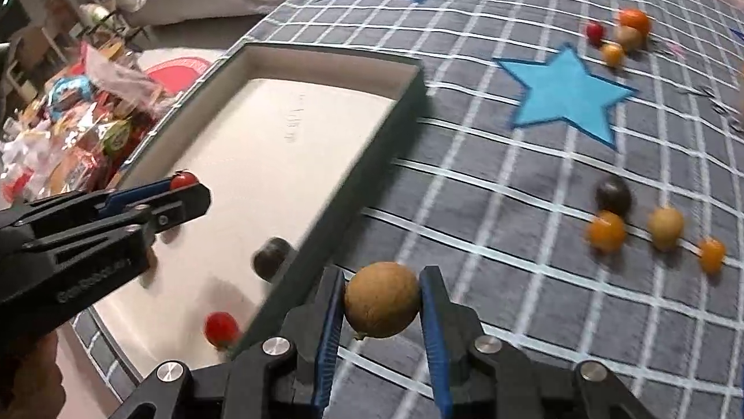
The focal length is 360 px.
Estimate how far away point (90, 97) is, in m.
0.687
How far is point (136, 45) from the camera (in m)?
2.185
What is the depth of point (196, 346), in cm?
19.6
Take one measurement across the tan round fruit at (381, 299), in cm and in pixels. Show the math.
True span ≈ 2.4 cm
Edge pixels: (379, 262), (384, 337)
Apparent span = √((384 − 379)² + (337 − 262)²) = 75 px
